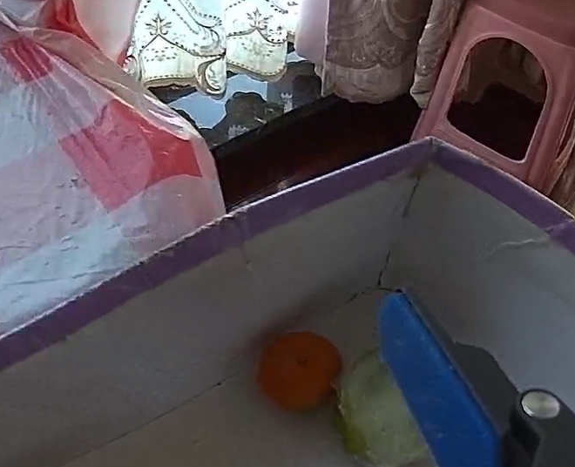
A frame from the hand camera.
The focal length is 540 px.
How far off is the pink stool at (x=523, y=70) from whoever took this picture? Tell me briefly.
The pink stool at (x=523, y=70) sits 132.7 cm from the camera.
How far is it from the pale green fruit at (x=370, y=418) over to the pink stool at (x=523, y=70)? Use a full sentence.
The 3D distance between the pale green fruit at (x=370, y=418) and the pink stool at (x=523, y=70) comes to 135.0 cm.
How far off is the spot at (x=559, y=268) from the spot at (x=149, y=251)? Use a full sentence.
A straight line from the spot at (x=149, y=251) to the spot at (x=559, y=268) would be 18.1 cm long.
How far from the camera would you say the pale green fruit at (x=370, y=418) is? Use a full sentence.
The distance between the camera and the pale green fruit at (x=370, y=418) comes out to 23.9 cm.
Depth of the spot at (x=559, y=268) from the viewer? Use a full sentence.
The distance between the lens and the spot at (x=559, y=268) is 22.7 cm.
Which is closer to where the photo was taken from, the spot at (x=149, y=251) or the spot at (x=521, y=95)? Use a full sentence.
Weighing the spot at (x=149, y=251) against the spot at (x=521, y=95) for camera distance, the nearer is the spot at (x=149, y=251).
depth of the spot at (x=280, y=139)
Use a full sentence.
The distance from the camera to the spot at (x=280, y=139) is 123.7 cm.
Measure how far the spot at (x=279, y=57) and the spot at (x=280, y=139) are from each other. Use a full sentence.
The segment joining the spot at (x=279, y=57) and the spot at (x=280, y=139) has a length of 19.2 cm.
